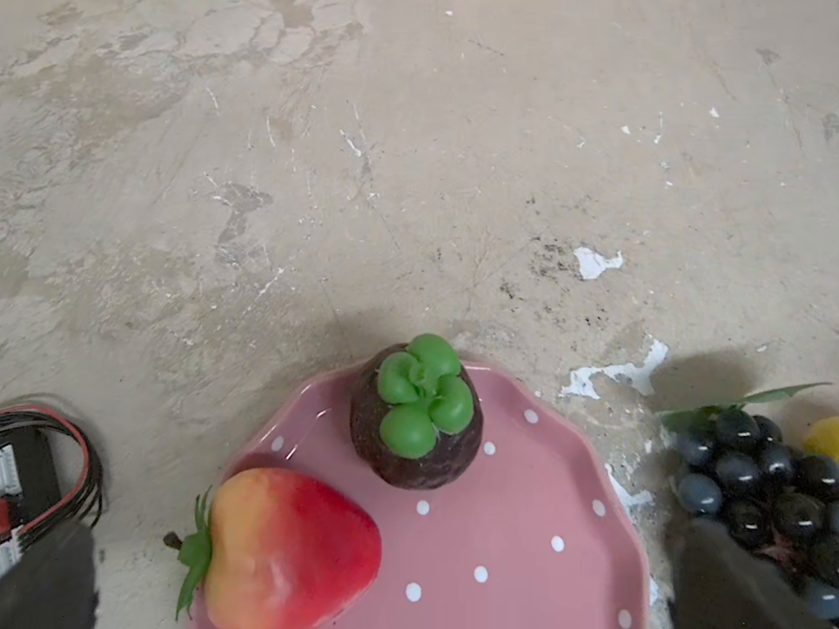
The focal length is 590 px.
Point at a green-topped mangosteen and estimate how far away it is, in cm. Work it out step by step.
Location: (419, 424)
Endpoints: (387, 349), (441, 486)
Size in pixels = √((441 − 387)² + (486 − 349)²) = 147 px
Real size ≈ 6.0 cm
Distance from the camera = focal length × real size ÷ size in pixels = 590 × 6.0 ÷ 147 = 24.1 cm
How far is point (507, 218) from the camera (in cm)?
37.5
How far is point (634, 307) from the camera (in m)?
0.347
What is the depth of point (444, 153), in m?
0.400
